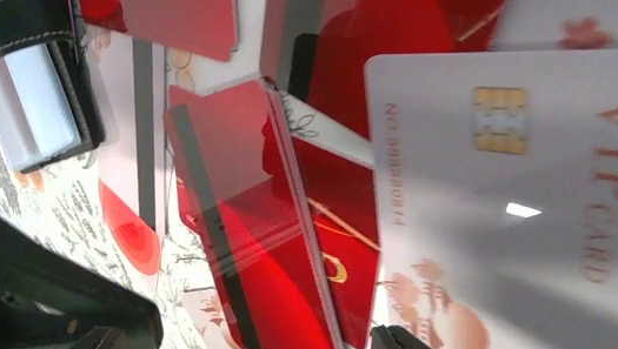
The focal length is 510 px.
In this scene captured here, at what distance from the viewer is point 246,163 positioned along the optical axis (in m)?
0.14

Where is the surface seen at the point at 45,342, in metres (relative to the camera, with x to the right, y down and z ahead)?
(-0.070, 0.045, 0.125)

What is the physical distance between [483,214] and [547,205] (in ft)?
0.04

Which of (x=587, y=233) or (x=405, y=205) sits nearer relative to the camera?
(x=587, y=233)

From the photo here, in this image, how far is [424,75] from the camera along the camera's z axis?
97 millimetres

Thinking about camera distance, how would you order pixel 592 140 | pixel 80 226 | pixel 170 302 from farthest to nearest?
pixel 80 226
pixel 170 302
pixel 592 140

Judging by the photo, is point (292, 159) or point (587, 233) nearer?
point (587, 233)

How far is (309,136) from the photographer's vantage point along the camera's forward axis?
0.12 metres

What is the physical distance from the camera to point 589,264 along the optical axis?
3.49 inches

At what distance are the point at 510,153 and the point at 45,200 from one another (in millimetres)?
303

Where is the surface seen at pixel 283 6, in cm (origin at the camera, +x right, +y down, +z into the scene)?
(-0.6, -3.8, 11.5)

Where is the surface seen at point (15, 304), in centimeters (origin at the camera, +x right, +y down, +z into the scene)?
(-9.0, 4.0, 14.4)

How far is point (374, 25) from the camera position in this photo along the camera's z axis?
3.94 inches

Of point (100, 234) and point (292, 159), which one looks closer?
point (292, 159)

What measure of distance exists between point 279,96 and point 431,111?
0.135 ft

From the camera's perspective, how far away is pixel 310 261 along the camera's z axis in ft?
0.45

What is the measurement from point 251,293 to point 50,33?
0.12m

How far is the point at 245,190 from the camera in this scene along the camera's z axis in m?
0.15

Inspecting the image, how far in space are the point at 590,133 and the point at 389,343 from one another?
4.6 cm

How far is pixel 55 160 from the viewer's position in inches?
9.98

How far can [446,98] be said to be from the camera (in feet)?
0.31

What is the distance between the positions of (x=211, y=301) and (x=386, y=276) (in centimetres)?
8.9

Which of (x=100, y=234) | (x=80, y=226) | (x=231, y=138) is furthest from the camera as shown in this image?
(x=80, y=226)
